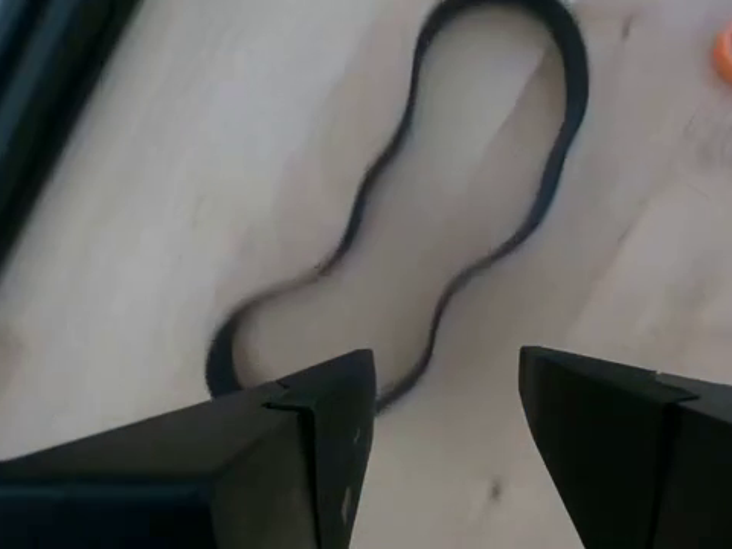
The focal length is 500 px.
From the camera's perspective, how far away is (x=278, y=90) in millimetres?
149

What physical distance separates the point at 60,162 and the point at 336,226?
0.09 meters

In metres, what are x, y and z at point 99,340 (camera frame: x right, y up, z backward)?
(-0.084, -0.021, -0.161)

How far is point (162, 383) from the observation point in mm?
158

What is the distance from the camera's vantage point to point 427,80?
5.61 inches

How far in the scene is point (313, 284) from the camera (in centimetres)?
15.0

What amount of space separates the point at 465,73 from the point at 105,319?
0.437ft

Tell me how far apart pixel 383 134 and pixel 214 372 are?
89 mm

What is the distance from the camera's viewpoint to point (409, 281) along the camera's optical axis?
14.6 centimetres

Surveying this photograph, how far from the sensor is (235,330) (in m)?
0.15

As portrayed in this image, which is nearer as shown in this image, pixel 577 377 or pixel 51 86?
pixel 577 377

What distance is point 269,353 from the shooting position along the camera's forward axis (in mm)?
153

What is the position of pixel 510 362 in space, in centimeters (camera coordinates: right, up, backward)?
(4.3, -2.6, -14.2)

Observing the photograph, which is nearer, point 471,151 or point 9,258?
point 471,151

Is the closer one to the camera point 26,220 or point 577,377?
point 577,377

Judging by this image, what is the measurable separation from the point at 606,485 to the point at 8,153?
174 mm

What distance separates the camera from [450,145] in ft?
0.47
